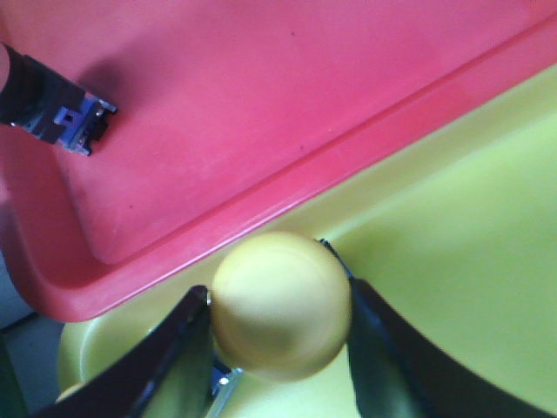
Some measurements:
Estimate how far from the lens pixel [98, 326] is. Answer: Estimated at 7.3 inches.
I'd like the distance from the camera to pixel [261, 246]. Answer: Approximately 4.6 inches.
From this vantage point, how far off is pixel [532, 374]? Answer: Approximately 6.5 inches.
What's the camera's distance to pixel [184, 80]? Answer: Looks like 8.7 inches.
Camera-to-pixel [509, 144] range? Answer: Pixel [509, 144] sits about 7.0 inches away.
